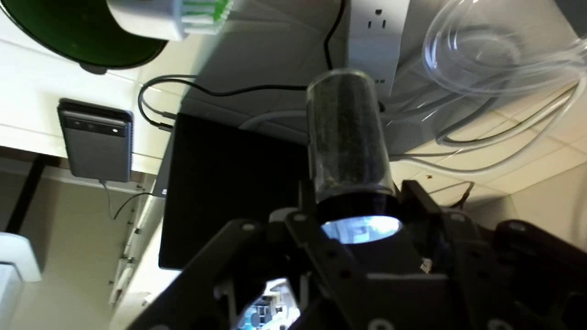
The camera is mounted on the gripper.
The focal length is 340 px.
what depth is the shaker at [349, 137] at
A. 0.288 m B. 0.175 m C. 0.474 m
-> B.
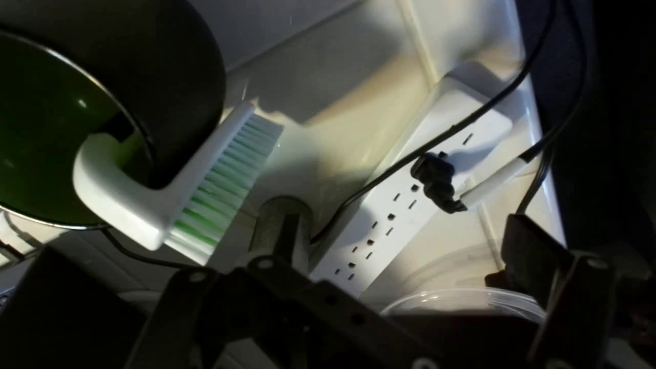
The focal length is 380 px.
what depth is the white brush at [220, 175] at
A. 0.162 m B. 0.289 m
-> A.
